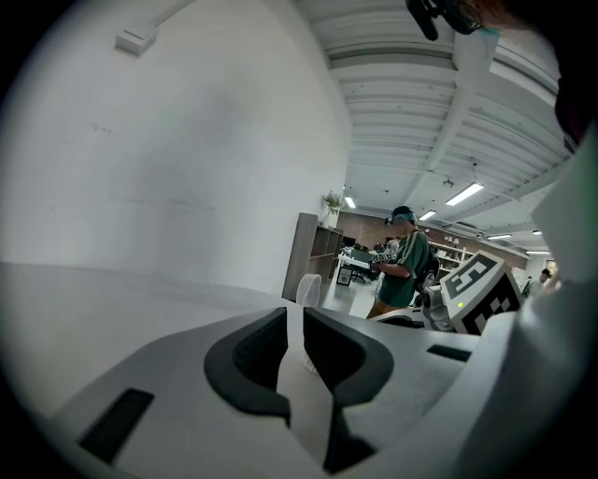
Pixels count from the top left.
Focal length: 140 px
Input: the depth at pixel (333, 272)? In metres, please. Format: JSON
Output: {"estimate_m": 1.59}
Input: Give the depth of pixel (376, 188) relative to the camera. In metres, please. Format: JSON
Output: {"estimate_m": 3.74}
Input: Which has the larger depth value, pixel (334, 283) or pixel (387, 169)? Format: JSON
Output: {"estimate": "pixel (387, 169)"}
